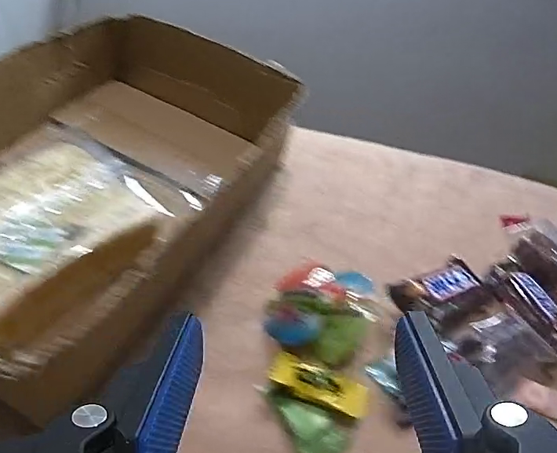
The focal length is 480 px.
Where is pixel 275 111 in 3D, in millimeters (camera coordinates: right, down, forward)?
(-2, -80, 328)

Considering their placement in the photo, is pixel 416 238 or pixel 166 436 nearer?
pixel 166 436

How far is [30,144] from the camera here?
29.5 centimetres

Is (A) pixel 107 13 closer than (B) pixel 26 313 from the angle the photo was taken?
No

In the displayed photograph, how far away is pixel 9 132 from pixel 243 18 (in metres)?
0.529

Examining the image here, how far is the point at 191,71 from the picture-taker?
1.132 ft

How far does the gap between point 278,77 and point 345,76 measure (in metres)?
0.513

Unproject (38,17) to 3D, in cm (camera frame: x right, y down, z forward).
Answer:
(-36.1, -30.4, 60.8)

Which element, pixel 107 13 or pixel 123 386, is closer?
pixel 123 386

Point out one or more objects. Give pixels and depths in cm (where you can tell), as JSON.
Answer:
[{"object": "pale clear-wrapped pack", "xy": [38, 215]}, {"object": "yellow packet", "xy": [318, 385], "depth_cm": 21.9}, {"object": "open box", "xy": [231, 191], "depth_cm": 24.0}]

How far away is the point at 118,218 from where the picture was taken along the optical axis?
22.3 centimetres

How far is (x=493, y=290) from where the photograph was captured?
29.7cm

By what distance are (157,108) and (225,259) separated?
0.482ft

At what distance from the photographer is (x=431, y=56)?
76.8 centimetres

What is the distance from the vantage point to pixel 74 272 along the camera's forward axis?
0.663ft

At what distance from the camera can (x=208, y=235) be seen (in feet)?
0.814

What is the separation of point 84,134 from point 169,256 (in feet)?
0.528

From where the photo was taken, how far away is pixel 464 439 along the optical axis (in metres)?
0.071
